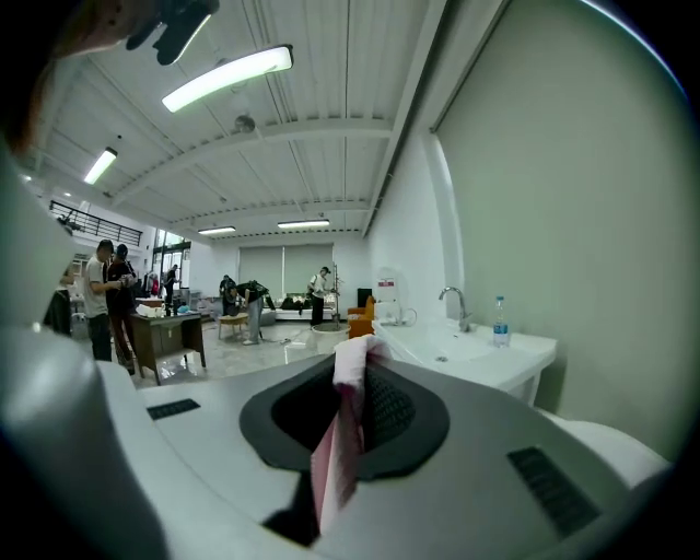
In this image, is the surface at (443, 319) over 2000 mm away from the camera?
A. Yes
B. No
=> B
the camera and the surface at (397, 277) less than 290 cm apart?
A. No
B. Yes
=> B
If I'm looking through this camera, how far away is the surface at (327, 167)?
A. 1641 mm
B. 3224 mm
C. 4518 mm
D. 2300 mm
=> D
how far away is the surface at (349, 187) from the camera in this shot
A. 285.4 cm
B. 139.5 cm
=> A
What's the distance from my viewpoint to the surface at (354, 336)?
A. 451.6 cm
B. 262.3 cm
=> B
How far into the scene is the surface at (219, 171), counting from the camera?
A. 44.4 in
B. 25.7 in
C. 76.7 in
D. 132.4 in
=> C
